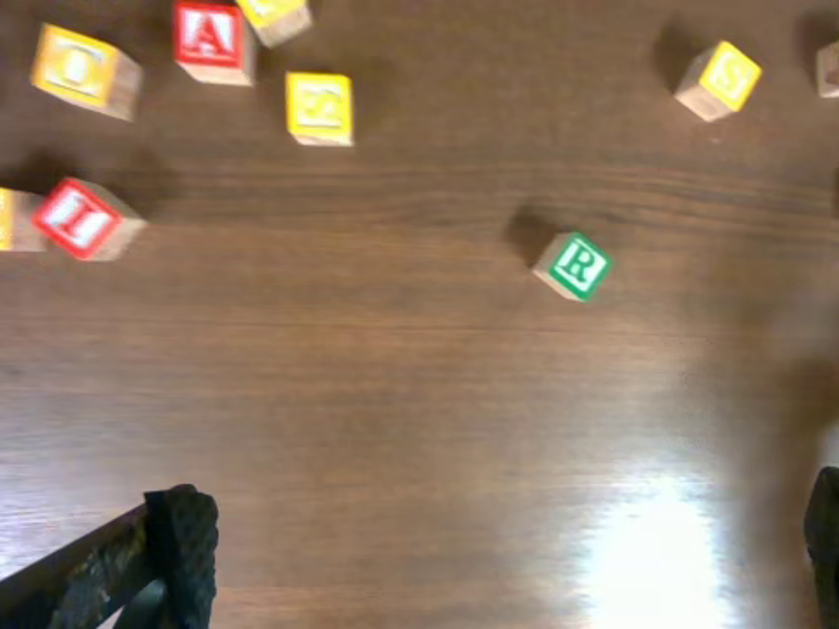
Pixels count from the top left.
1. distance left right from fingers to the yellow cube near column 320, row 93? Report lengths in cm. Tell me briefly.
My estimate is 9.0 cm left.
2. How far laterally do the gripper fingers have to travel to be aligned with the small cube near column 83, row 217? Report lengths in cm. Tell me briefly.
I'd say 20.3 cm left.
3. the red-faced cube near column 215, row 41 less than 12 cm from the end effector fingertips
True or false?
false
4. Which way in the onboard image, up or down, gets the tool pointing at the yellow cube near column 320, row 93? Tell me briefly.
In the picture, up.
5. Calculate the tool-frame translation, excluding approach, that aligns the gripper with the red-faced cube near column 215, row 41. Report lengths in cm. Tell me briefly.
You'd move 13.9 cm left and 7.2 cm up.
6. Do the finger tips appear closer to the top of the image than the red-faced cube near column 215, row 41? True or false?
False.
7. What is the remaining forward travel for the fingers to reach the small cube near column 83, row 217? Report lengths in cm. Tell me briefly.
About 19.9 cm, forward only.
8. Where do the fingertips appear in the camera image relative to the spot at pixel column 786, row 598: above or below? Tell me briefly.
In the camera image, the fingertips are above the spot at pixel column 786, row 598.
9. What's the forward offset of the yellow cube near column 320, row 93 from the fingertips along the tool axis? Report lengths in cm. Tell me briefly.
Something like 24.2 cm.
